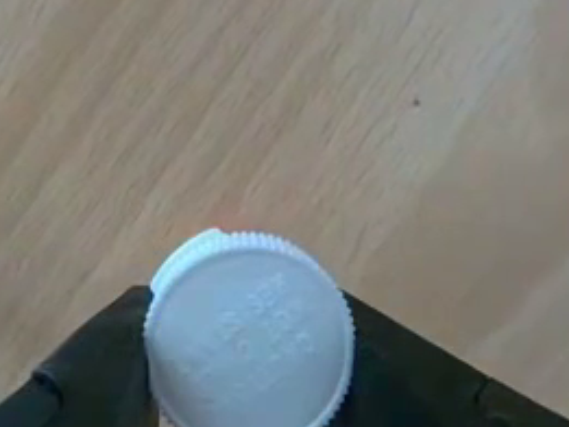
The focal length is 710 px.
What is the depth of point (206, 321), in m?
0.087
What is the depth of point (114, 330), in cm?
8.7
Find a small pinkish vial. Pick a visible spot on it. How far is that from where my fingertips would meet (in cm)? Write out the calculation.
Where the fingertips would meet: at (248, 322), depth ≈ 11.0 cm
Small pinkish vial: at (245, 343), depth ≈ 8.7 cm
Forward = object depth − fingertip depth = 8.7 − 11.0 = -2.3 cm
Right of the fingertips ≈ -0.2 cm
Down from the fingertips ≈ -0.1 cm
Straight-line distance = √(forward² + right² + down²) = √((-2.3)² + (-0.2)² + (-0.1)²) = 2.3 cm
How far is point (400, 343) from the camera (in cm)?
8.5
